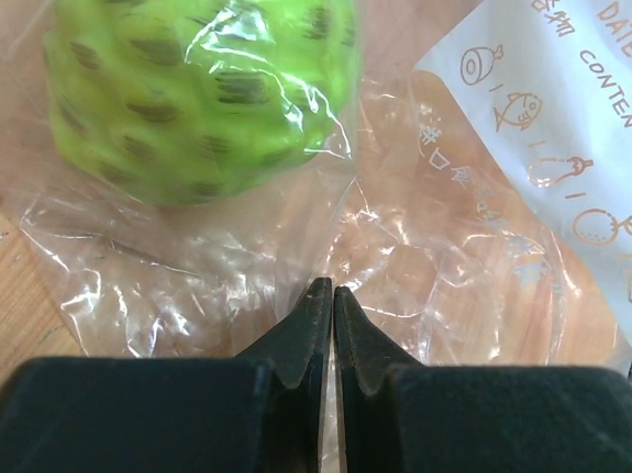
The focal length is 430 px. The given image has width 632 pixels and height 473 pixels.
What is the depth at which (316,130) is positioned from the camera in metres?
0.092

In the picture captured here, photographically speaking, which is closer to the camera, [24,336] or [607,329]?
[24,336]

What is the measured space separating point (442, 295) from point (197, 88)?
0.124 metres

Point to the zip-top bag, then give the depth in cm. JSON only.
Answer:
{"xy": [435, 269], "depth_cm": 16.6}

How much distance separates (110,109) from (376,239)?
0.099 m

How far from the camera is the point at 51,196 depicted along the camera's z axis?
12.0 cm

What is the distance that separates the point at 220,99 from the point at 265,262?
0.070 meters

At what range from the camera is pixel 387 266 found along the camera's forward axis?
0.513 ft

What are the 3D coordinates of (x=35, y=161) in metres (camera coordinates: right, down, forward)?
(-0.078, -0.021, 0.121)

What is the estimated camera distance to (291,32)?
83 mm

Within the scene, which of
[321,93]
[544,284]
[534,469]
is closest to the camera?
[534,469]

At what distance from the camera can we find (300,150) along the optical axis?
0.093 m

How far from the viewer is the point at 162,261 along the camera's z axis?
128 millimetres

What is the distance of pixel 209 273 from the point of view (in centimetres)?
13.3

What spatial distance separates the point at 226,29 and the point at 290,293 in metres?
0.085

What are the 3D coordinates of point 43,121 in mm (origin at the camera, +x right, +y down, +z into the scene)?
(-78, -33, 125)

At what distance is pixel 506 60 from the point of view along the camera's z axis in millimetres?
102

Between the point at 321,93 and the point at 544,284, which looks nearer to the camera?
the point at 321,93
